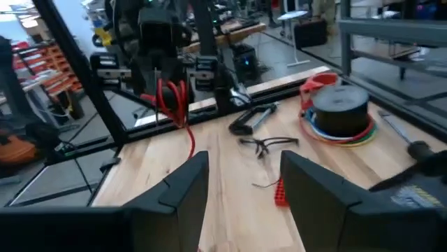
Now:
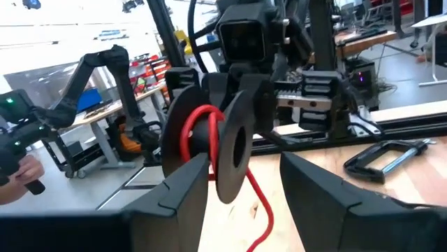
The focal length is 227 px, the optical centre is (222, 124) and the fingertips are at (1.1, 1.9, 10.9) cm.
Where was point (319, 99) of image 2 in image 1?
[206, 72]
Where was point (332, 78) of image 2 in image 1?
[212, 60]
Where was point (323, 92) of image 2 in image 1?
[208, 69]
